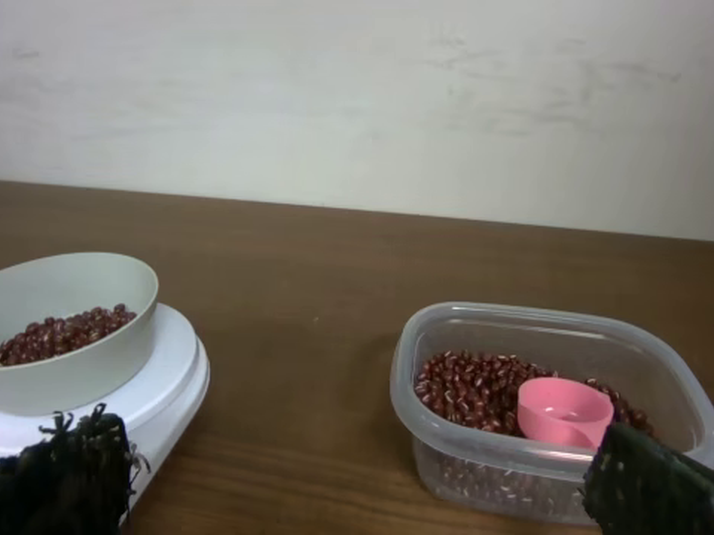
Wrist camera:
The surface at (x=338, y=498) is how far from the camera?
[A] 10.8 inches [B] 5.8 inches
A
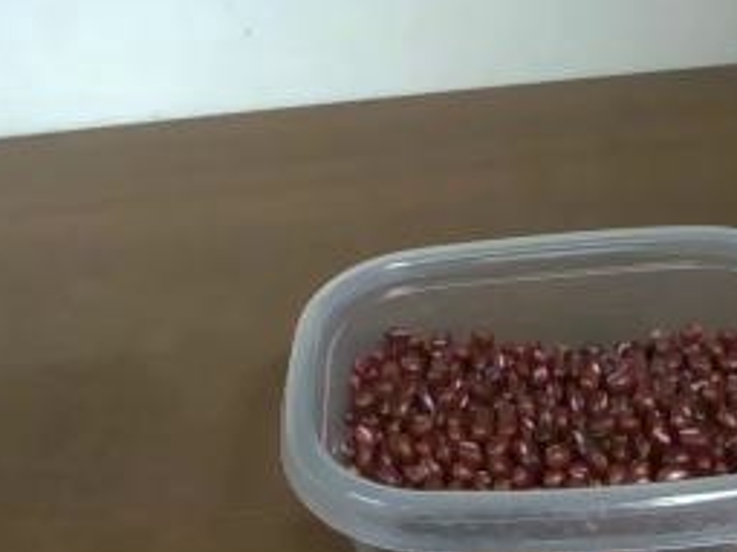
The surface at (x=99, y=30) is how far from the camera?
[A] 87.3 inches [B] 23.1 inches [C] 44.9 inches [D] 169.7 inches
B
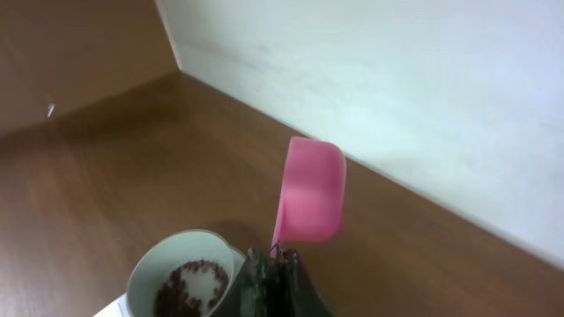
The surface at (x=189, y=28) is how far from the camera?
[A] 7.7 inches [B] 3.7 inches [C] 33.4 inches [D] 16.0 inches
C
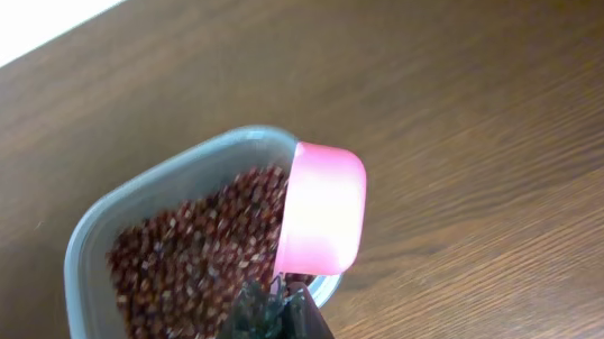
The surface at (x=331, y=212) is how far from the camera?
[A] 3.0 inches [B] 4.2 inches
B
